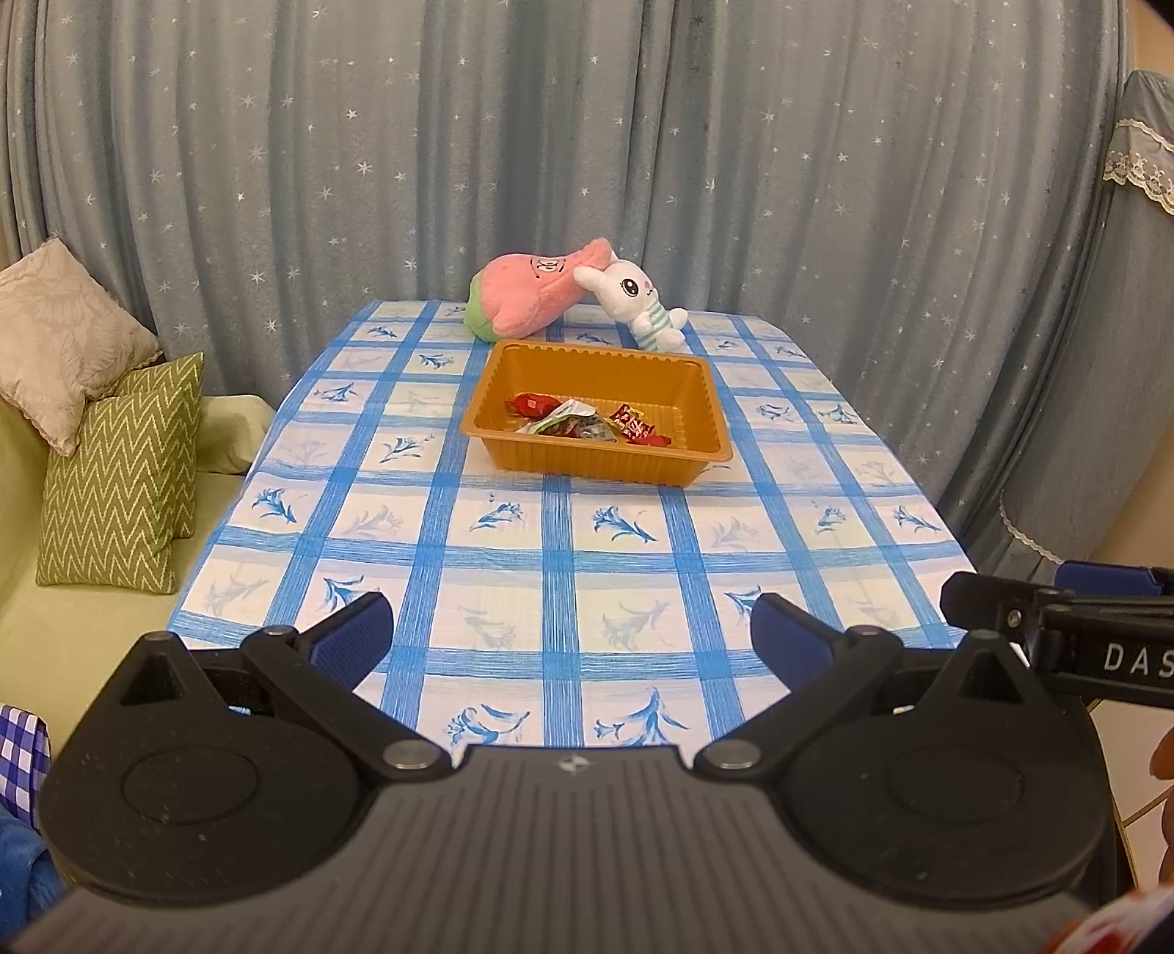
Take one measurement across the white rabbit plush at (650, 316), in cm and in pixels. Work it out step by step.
Real size ≈ 16.0 cm
Edges: (604, 270), (680, 346)
Size in the image = √((680 - 604)² + (346 - 270)²) = 107 px
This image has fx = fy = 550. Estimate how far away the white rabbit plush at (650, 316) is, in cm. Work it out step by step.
Distance from the camera = focal length × real size / size in the image = 550 × 16.0 / 107 = 82.2 cm
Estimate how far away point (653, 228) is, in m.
0.971
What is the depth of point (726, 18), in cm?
68.6
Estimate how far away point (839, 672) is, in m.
0.076
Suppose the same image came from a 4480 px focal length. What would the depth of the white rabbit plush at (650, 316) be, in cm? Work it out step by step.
Distance from the camera = focal length × real size / size in the image = 4480 × 16.0 / 107 = 669.9 cm
